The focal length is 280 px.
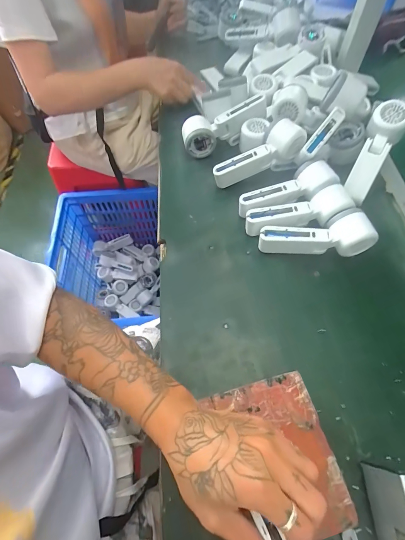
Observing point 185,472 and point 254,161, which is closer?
point 185,472

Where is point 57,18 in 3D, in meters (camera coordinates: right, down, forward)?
(-0.321, -0.558, 0.629)

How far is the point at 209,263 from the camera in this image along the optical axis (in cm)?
44.8

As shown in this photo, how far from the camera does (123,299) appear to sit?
113.4 centimetres

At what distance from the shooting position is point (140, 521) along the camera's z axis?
1.487ft

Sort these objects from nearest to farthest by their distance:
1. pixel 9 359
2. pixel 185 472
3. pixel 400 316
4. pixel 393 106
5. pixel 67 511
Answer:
pixel 185 472, pixel 9 359, pixel 67 511, pixel 400 316, pixel 393 106

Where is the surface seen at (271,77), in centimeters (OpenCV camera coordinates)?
(14.2, -39.9, 58.6)

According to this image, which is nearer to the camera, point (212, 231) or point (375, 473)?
point (375, 473)

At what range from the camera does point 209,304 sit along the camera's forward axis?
0.418 m

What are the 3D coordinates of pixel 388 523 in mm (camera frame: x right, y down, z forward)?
(179, 244, 272)

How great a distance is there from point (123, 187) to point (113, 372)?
2.709 ft

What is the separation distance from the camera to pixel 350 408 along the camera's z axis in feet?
1.155

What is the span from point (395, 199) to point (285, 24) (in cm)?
49.3

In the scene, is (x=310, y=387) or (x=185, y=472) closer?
(x=185, y=472)

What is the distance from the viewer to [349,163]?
0.516 meters

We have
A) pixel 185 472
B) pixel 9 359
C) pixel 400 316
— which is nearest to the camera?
pixel 185 472

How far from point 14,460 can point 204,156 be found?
52.8 cm

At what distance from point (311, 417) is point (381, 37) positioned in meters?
0.924

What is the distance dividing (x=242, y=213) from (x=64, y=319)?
1.038ft

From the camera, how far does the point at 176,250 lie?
1.498ft

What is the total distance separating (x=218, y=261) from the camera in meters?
0.451

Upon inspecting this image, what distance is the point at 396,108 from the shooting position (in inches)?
17.80

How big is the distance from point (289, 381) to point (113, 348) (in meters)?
0.202
